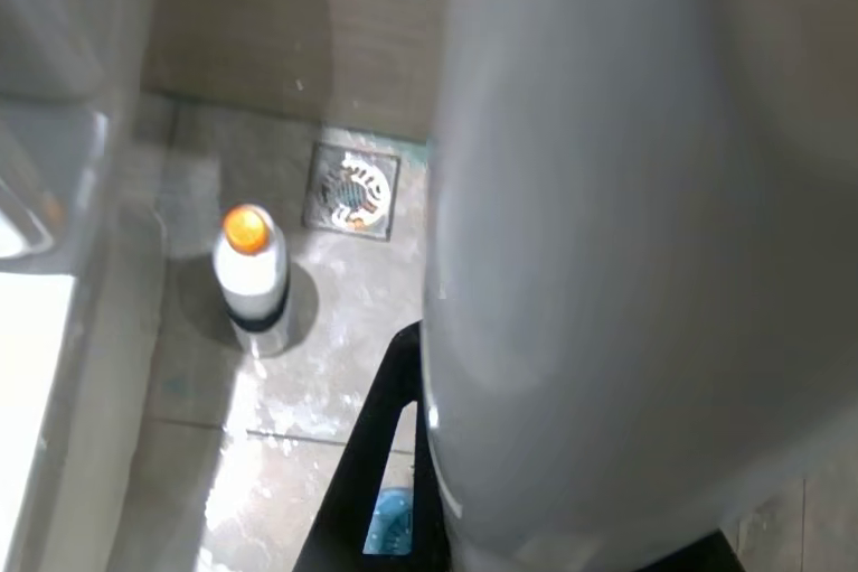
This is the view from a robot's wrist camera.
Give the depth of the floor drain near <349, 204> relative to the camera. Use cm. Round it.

about 87 cm

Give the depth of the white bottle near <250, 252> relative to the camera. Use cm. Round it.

about 55 cm

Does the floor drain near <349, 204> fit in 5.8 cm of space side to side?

nope

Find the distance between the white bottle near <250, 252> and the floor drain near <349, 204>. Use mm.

about 346 mm

